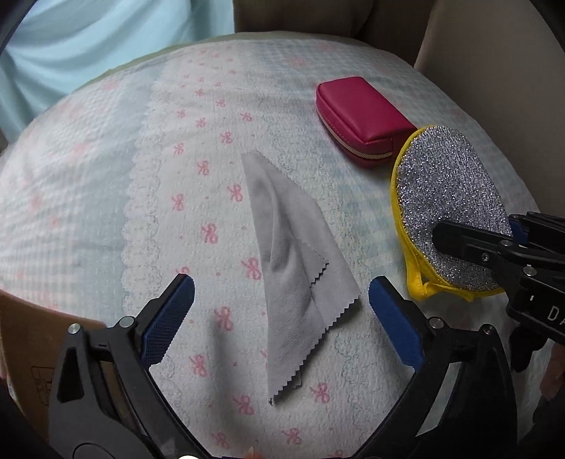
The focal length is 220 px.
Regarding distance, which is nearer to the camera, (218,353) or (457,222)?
(457,222)

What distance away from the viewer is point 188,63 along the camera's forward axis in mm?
278

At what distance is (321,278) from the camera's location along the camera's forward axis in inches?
5.33

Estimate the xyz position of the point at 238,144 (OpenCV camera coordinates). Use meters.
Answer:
(-0.040, -0.065, 0.186)

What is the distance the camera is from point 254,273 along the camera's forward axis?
0.446 ft

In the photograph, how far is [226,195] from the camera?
16.2 cm

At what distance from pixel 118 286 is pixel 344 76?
0.370m

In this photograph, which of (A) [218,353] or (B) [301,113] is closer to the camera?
(A) [218,353]

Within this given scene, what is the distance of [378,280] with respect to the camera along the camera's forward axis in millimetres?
99

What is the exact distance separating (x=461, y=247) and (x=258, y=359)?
0.130 m

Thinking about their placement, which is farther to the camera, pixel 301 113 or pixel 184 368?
pixel 301 113

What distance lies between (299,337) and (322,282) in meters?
0.038

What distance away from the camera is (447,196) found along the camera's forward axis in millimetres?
94

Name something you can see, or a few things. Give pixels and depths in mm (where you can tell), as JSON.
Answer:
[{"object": "pink zip pouch", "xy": [360, 117], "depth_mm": 165}, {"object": "grey microfibre cloth", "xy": [296, 247], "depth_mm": 145}, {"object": "bed cover", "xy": [105, 176], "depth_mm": 166}, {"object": "cardboard box", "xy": [25, 335]}]

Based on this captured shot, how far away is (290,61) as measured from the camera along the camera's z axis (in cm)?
28.1

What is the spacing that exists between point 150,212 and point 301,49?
1.222 ft

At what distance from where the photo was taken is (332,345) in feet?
0.379

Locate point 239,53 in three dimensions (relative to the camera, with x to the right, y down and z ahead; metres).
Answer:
(-0.075, -0.280, 0.292)
